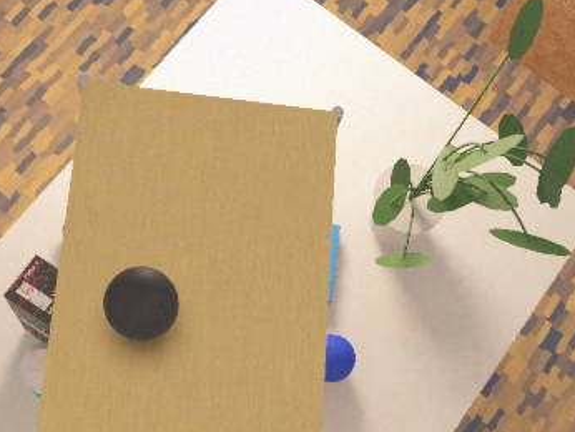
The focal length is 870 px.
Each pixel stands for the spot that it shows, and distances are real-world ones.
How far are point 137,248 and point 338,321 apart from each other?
562mm

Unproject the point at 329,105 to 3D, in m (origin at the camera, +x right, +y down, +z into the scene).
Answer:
(0.071, -0.183, 1.492)

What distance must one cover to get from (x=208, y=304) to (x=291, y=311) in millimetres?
83

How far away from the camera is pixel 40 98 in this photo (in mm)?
2215

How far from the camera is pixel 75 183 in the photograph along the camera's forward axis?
0.88m

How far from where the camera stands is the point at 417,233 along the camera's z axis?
1320 mm

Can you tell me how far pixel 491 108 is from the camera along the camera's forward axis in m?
2.39

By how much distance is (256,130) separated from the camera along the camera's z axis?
0.93 m

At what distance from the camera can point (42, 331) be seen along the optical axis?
1.18m

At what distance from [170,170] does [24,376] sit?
434 mm

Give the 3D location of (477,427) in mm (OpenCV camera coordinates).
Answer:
(461, 512, 2063)

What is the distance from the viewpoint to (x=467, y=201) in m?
1.24

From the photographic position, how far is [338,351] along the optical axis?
126.4 centimetres

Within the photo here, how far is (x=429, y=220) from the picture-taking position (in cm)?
132.7

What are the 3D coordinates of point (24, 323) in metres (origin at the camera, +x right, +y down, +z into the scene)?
(-0.374, 0.152, 1.223)
